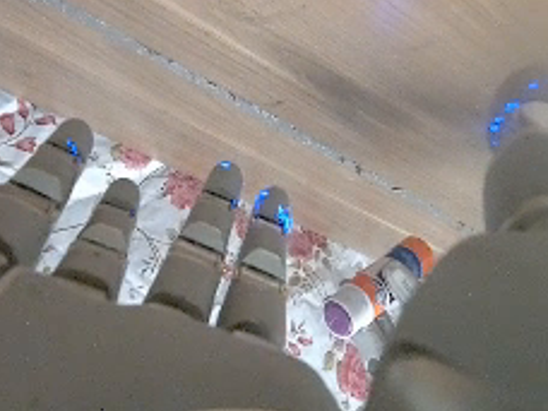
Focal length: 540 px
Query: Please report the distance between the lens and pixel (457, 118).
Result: about 0.418 m
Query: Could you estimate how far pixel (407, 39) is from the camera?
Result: about 0.338 m
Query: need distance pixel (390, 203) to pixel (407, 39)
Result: about 0.321 m
